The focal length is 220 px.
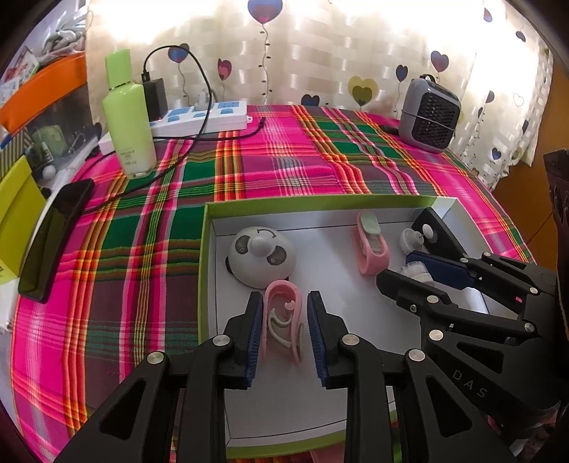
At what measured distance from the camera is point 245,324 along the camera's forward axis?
8.4cm

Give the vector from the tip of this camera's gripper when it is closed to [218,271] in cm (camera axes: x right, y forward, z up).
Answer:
(-4.5, 1.4, 1.5)

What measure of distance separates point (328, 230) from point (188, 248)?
111 millimetres

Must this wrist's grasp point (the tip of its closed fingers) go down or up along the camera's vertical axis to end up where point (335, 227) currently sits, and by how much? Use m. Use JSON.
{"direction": "up", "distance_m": 0.047}

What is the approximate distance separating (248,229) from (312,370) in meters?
0.098

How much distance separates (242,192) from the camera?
0.196 meters

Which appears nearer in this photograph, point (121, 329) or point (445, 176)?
point (121, 329)

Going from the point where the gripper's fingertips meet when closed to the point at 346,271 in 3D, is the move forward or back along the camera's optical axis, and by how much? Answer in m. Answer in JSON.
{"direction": "forward", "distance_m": 0.023}

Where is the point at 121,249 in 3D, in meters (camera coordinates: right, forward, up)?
(-0.138, 0.148, -0.006)

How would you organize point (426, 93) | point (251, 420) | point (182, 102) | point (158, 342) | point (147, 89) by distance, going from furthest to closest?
point (182, 102) > point (426, 93) > point (147, 89) > point (158, 342) > point (251, 420)

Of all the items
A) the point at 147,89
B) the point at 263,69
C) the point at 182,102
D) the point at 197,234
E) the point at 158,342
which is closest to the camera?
the point at 158,342

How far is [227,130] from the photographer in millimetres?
278

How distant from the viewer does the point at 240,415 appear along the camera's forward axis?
91mm

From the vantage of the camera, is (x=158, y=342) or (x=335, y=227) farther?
(x=335, y=227)

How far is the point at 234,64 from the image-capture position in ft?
1.003

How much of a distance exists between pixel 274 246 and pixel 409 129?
33.2 cm

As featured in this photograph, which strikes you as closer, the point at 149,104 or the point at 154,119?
the point at 149,104

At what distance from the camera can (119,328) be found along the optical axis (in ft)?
0.367

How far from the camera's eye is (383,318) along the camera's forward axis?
13.3cm

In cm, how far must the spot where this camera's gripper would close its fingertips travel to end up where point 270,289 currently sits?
1.4

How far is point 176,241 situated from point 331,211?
122mm

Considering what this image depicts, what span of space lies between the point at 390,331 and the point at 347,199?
0.099m

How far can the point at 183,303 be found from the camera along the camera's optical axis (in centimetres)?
13.0

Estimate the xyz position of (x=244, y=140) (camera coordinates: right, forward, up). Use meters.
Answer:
(-0.053, 0.264, 0.134)

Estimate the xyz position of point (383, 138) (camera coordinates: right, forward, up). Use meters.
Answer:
(0.171, 0.319, 0.179)

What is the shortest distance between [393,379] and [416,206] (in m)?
0.163

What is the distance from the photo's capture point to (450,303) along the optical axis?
0.090 metres
